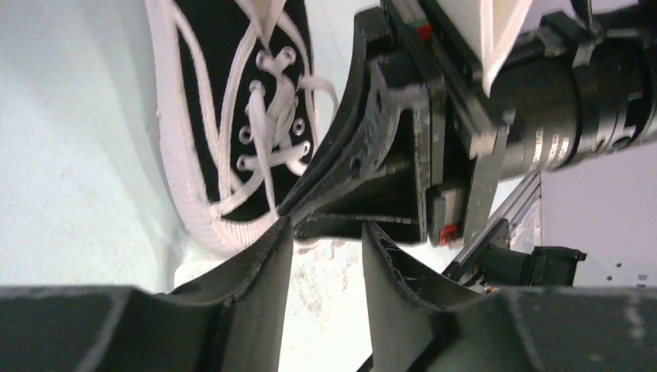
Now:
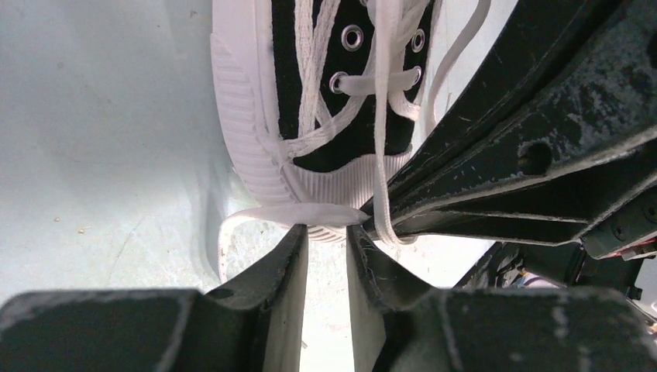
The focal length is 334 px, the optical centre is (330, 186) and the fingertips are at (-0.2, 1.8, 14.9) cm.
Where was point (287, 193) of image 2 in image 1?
[219, 239]
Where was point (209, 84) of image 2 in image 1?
[162, 172]
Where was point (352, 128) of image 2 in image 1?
[259, 191]
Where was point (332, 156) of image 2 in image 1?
[248, 211]
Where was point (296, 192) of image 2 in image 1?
[226, 238]
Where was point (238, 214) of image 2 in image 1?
[190, 258]
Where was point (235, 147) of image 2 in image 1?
[183, 213]
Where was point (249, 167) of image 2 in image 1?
[193, 225]
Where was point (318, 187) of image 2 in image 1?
[243, 234]
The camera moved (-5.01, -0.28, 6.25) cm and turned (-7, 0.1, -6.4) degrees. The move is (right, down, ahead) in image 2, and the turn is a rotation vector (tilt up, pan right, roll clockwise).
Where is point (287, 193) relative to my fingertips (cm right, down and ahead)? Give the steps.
In image 1: (219, 239)
Lens distortion: small
Corrected for the turn = (219, 239) rotated by (7, -0.1, 6.4) degrees = (217, 185)
Parallax in x = 217 - 287 = -70 px
Pixels from centre = 217 - 330 = -113 px
Depth = (focal length · move right - pixels from centre · move ahead) / parallax = (334 · (-5.01) - (-113) · 6.25) / (-70) = (-1673.34 - (-706.25)) / (-70) = -967.09 / (-70) = 13.8 cm
Right of the camera = (x - centre x) · depth / focal length = (287 - 330) · 13.8 / 334 = -1.8 cm
Down from the camera = (y - centre y) · depth / focal length = (193 - 186) · 13.8 / 334 = 0.3 cm
Offset = (right, down, depth) - fingertips = (-1.8, 0.3, 13.8) - (-0.2, 1.8, 14.9) = (-1.6, -1.5, -1.1) cm
Is that point where the fingertips would close? no
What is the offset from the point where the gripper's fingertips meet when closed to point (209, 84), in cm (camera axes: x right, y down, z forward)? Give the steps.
In image 1: (162, 172)
Lens distortion: small
Corrected for the turn = (162, 172) rotated by (7, -0.1, 6.4) degrees = (163, 112)
Parallax in x = 163 - 209 = -46 px
Pixels from centre = 163 - 330 = -167 px
Depth = (focal length · move right - pixels from centre · move ahead) / parallax = (334 · (-5.01) - (-167) · 6.25) / (-46) = (-1673.34 - (-1043.75)) / (-46) = -629.59 / (-46) = 13.7 cm
Right of the camera = (x - centre x) · depth / focal length = (209 - 330) · 13.7 / 334 = -5.0 cm
Down from the camera = (y - centre y) · depth / focal length = (84 - 186) · 13.7 / 334 = -4.2 cm
Offset = (right, down, depth) - fingertips = (-5.0, -4.2, 13.7) - (-0.2, 1.8, 14.9) = (-4.8, -6.0, -1.2) cm
Is that point where the fingertips would close? no
